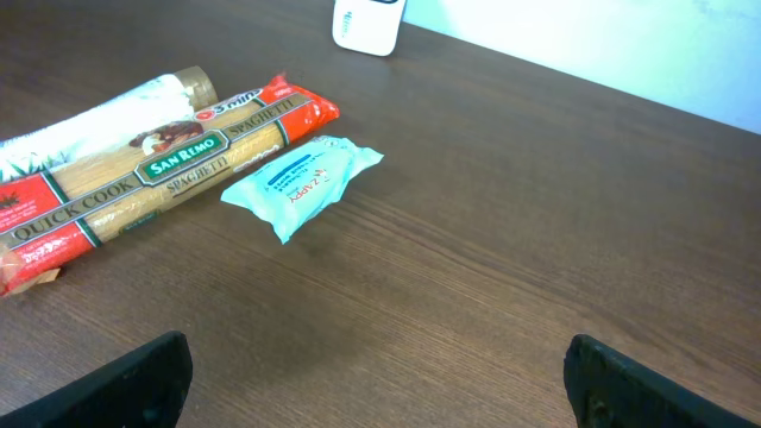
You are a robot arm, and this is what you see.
Which direction, right or left as seen in the image, should the teal packet at column 297, row 184 be nudged to get it closer to the orange spaghetti pack at column 69, row 207?
Answer: left
Splitting the picture with one vertical line so the teal packet at column 297, row 184 and the orange spaghetti pack at column 69, row 207 land on different sides, which side gets the orange spaghetti pack at column 69, row 207: right or left?
Answer: left
